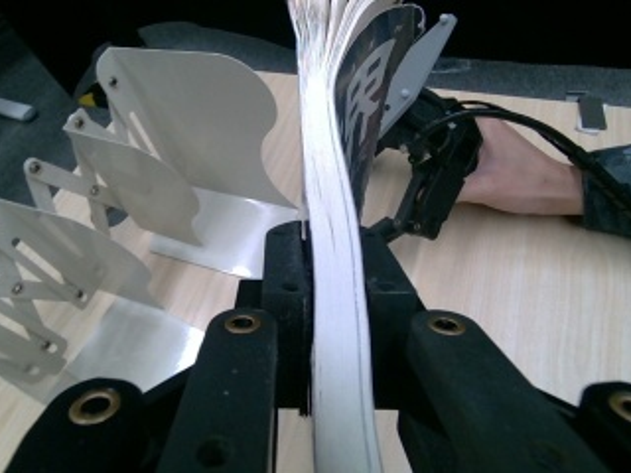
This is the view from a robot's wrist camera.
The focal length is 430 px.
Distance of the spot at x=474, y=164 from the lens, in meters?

Around 0.342m.

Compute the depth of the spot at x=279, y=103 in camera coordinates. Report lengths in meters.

The camera is 0.511m from the spot at x=279, y=103.

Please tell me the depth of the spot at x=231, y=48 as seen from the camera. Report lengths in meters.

Depth: 1.500m.

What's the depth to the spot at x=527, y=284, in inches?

14.4in or so.

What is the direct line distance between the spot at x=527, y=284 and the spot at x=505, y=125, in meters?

The distance is about 0.132m.

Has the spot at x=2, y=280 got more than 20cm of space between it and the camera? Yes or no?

Yes

